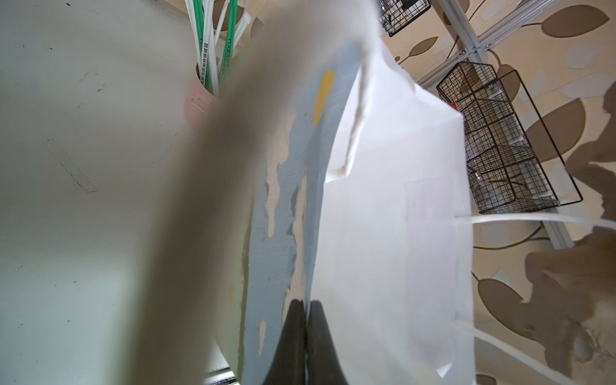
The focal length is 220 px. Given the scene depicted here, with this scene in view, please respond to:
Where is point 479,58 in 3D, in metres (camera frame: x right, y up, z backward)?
(0.529, 0.386, -0.660)

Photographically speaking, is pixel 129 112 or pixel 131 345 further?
pixel 129 112

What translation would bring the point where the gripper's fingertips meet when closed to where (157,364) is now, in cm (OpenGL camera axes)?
(-20.8, -17.2, -20.3)

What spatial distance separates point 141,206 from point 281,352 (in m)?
0.400

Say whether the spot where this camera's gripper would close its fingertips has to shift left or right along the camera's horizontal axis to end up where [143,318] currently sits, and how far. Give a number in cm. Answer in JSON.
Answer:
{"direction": "left", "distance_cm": 24.2}

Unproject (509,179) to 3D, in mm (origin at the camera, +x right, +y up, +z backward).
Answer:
(507, 30, -539)

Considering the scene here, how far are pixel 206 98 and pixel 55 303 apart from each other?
1.117 ft

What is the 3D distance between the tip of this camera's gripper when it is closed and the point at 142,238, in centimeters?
36.8

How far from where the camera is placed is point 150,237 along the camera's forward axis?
1.160ft

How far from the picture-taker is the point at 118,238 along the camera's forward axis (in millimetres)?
330

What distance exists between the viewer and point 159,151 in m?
0.402

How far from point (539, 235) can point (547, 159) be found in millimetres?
171

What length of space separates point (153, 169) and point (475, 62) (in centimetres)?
91.3

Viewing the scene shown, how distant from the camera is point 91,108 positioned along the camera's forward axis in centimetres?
35.8

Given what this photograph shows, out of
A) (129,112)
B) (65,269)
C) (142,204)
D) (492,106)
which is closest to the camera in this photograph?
(65,269)

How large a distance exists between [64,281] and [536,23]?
1.121 metres

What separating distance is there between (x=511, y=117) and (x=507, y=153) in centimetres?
9.1

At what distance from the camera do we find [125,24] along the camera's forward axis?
43.4cm

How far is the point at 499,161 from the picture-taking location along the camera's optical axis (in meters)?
0.559

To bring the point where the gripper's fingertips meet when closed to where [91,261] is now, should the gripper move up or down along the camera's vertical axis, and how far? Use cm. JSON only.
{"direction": "down", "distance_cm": 4.0}

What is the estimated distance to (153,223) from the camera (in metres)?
0.363

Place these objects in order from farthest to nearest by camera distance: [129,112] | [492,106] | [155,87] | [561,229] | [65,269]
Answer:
[492,106] → [561,229] → [155,87] → [129,112] → [65,269]

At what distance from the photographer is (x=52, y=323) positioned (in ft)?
0.878

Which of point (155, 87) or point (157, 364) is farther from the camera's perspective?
point (155, 87)

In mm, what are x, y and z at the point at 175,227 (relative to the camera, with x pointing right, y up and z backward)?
(-225, -55, -364)

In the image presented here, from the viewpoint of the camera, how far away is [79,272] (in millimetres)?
294
